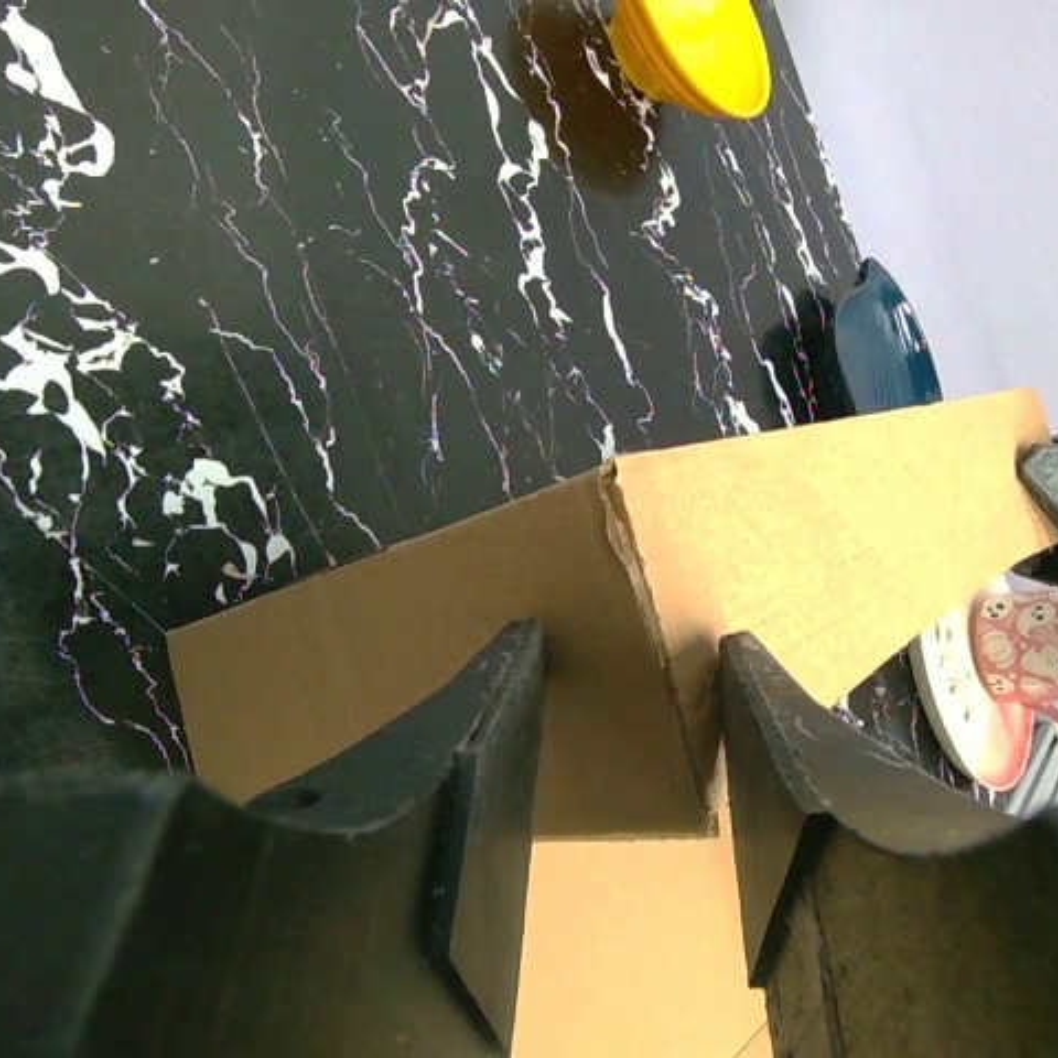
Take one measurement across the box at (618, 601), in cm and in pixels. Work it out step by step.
Real size ≈ 5.9 cm
Opposite edges: (597, 471), (657, 834)
Size in the image = √((657 - 597)² + (834 - 471)²) = 368 px
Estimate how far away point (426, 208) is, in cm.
36.1
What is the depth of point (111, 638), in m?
0.238
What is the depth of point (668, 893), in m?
0.369
